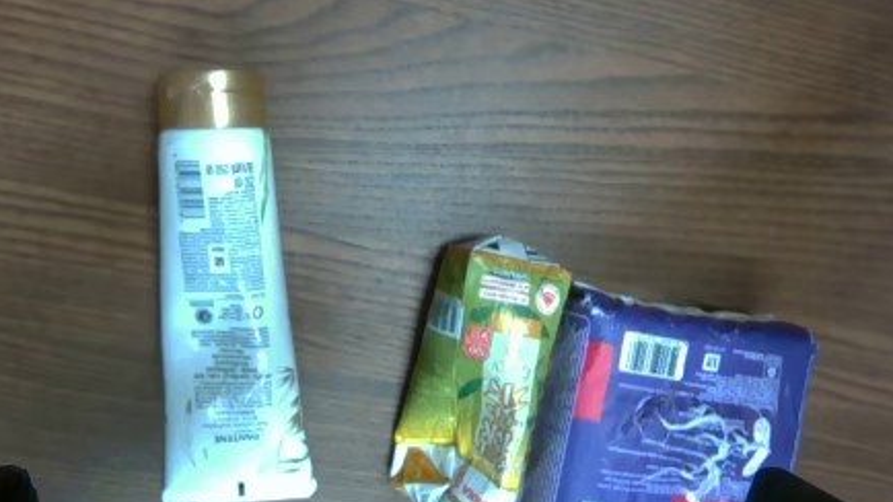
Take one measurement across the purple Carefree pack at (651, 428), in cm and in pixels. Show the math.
Real span ≈ 13.1 cm
Edges: (540, 407), (795, 457)
Apparent span = √((795 − 540)² + (457 − 407)²) = 260 px
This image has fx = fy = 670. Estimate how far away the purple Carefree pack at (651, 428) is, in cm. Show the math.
Depth = focal length × real span ÷ apparent span = 670 × 13.1 ÷ 260 = 33.8 cm
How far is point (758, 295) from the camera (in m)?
0.381
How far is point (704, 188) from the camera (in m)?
0.371
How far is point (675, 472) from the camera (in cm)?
31.8
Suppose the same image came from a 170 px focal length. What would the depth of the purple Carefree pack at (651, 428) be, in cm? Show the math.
Depth = focal length × real span ÷ apparent span = 170 × 13.1 ÷ 260 = 8.6 cm
